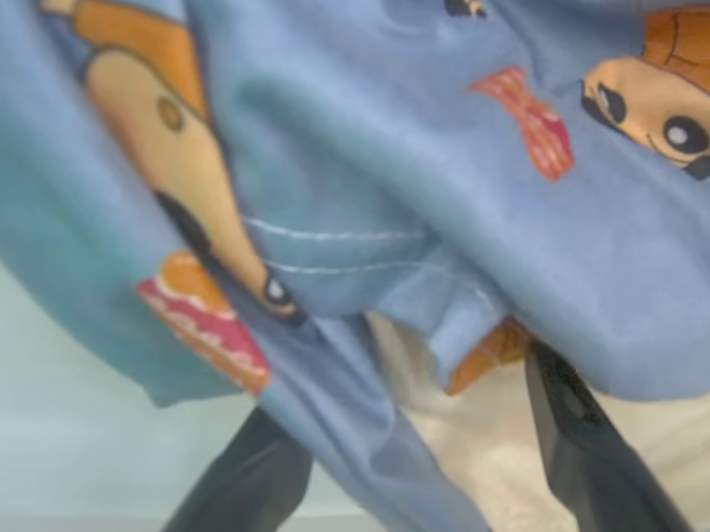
Question: The surface at x=635, y=114 or the surface at x=120, y=486: which one is nearer the camera?
Answer: the surface at x=635, y=114

Question: depth from camera for the surface at x=704, y=442
Use centimeters.
Answer: 9.6 cm

Question: 10 cm: is the surface at x=608, y=453 farther than that from the camera?
Answer: no

